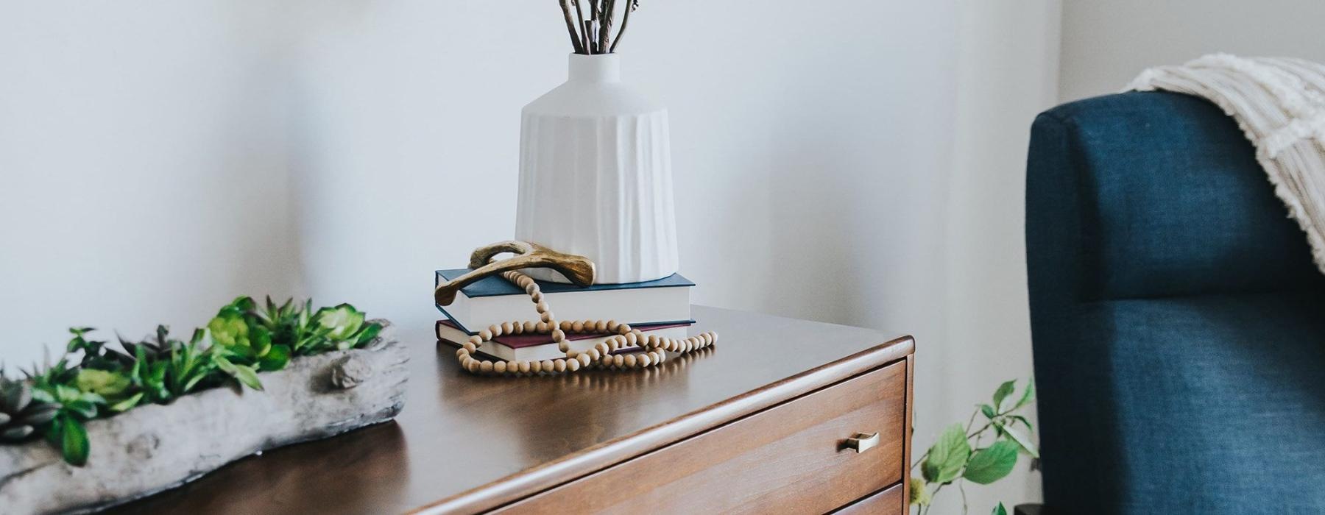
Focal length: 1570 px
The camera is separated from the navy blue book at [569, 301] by 1.45 m.
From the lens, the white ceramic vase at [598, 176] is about 1.48 m away.
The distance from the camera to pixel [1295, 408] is 1.77 m.
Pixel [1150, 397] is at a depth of 1.73 m.
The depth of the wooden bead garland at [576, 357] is 1.40 m.
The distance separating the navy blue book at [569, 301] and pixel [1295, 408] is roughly 0.87 m.
